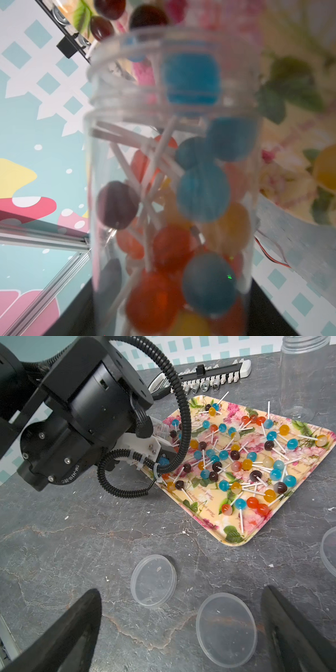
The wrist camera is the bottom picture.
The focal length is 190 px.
Operator check: the flowered tray at pixel (234, 535) left or right of TCP? -> In the photo, the flowered tray at pixel (234, 535) is found to the right of the gripper.
Determine the axial distance between the fingertips and the flowered tray at pixel (234, 535). -> Measured along the approach axis, the fingertips are short of the flowered tray at pixel (234, 535) by 12.9 cm.
